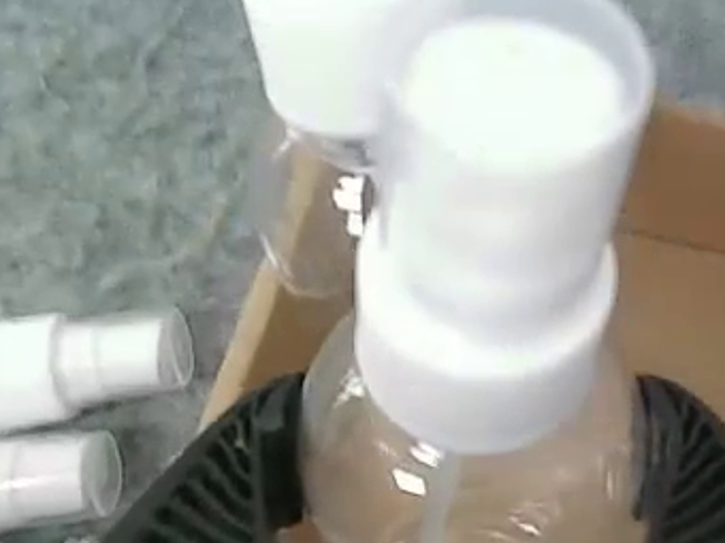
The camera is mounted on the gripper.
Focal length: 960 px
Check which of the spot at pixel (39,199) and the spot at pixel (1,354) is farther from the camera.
spot at pixel (39,199)

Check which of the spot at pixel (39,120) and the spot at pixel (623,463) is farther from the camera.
spot at pixel (39,120)

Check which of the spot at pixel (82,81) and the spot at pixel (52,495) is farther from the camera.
spot at pixel (82,81)

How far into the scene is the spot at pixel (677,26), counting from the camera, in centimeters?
28.9

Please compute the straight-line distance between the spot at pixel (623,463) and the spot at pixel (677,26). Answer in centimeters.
20.9

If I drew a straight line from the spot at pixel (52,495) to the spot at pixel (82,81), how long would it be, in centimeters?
12.9

